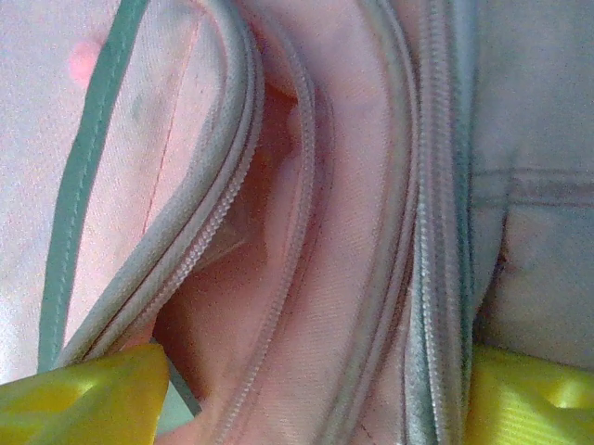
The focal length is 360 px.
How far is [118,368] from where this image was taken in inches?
2.97

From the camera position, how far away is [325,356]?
91 mm

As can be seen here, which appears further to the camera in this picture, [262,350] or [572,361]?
[262,350]

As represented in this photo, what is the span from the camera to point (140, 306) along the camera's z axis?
85mm

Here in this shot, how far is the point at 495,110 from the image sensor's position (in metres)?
0.082

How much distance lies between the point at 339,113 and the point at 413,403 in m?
0.072

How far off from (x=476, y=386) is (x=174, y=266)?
0.234 ft

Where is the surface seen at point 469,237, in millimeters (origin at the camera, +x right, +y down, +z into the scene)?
(38, 3, 80)

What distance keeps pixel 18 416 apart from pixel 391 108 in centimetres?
9.7

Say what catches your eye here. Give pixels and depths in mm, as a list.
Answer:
- grey-toothed zip [436, 185]: 77 mm

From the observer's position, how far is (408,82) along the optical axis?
87mm

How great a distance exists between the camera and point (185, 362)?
11.1cm

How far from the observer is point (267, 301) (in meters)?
0.101

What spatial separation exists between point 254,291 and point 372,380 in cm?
3.9

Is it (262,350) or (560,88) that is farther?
(262,350)

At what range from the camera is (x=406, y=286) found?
0.086 m

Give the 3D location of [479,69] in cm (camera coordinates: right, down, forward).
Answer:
(4.1, -3.6, 8.2)
